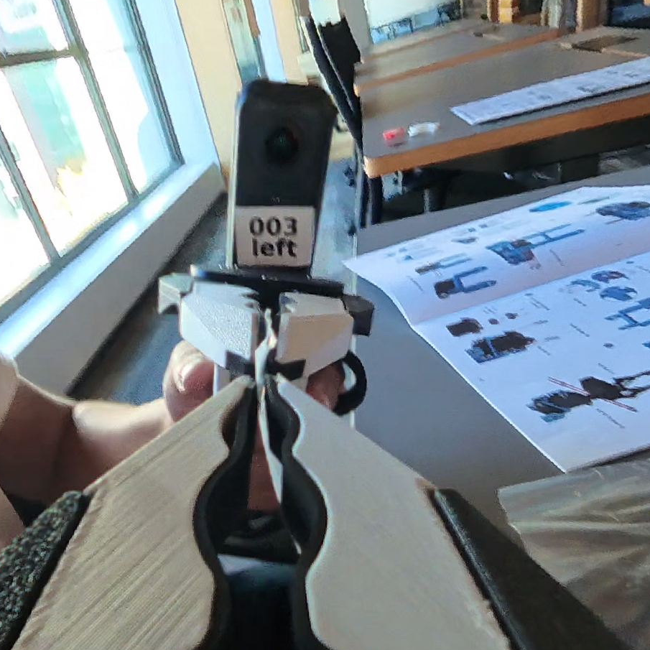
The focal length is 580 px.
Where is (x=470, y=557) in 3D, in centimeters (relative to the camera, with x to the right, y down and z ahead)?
(2.1, 3.4, 8.0)

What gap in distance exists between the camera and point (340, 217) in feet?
12.470

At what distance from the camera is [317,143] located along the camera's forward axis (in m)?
0.282

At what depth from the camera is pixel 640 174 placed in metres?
0.724

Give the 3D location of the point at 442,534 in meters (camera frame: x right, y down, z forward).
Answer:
(0.018, 0.032, 0.084)

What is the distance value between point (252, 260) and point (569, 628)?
256 millimetres

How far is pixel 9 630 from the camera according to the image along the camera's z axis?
0.205ft

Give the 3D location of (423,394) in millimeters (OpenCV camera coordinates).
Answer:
(66, 51, 401)

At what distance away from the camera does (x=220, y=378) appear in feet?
0.630

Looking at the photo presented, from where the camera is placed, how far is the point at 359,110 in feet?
5.432

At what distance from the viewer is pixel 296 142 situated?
0.924ft

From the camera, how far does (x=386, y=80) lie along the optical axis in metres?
2.354

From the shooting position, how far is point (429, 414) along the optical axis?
0.378m
